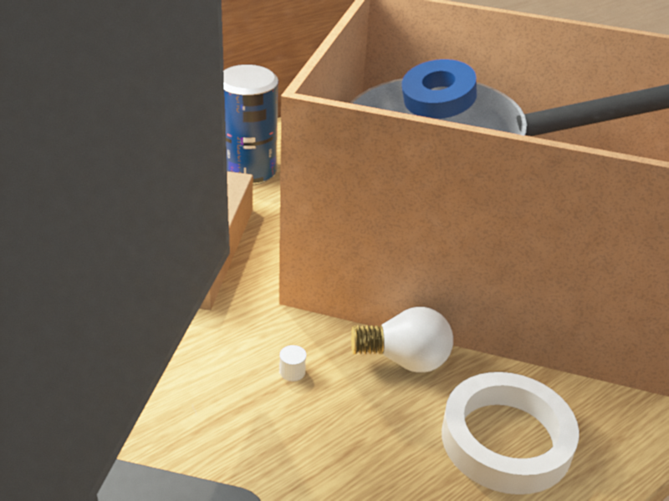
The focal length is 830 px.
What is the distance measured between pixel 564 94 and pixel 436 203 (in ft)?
0.874

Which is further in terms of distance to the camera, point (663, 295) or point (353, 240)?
point (353, 240)

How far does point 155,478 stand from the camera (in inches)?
24.20

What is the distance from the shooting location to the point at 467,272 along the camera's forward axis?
2.313 feet

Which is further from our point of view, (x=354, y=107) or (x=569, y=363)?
(x=569, y=363)

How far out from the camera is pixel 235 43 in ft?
3.335

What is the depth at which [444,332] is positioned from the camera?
701 millimetres

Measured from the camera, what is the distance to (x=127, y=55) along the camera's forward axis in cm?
42.1

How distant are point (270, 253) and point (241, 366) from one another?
0.164 m

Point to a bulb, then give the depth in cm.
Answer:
(408, 339), 69.6 cm

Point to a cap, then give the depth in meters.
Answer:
(293,363), 0.700 meters

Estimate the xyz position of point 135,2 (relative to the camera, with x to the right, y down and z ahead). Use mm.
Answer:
(-101, -126, 420)

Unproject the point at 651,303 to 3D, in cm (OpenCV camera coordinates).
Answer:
(25.6, 4.3, 67.0)

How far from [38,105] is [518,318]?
482mm

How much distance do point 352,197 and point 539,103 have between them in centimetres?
28.6

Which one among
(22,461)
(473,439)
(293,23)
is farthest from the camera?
(293,23)

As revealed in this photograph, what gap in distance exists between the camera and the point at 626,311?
682 millimetres

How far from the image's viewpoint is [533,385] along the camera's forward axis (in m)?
0.690

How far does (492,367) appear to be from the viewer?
73.8 cm
